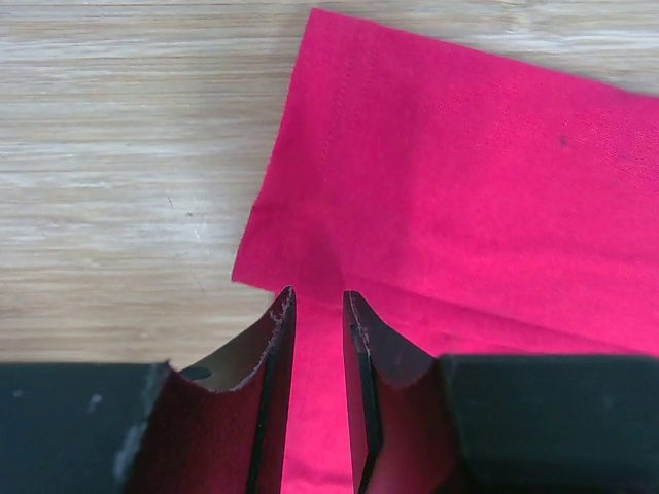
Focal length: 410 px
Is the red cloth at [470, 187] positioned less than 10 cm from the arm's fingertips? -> Yes.
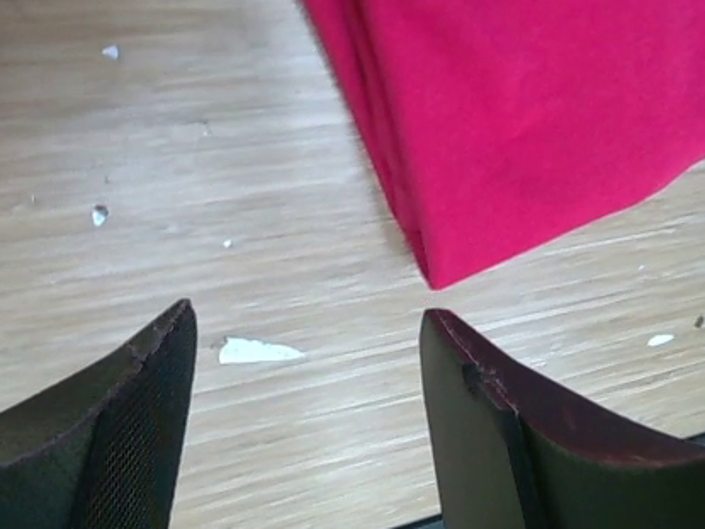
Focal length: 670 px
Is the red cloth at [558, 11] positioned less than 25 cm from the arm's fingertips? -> Yes.
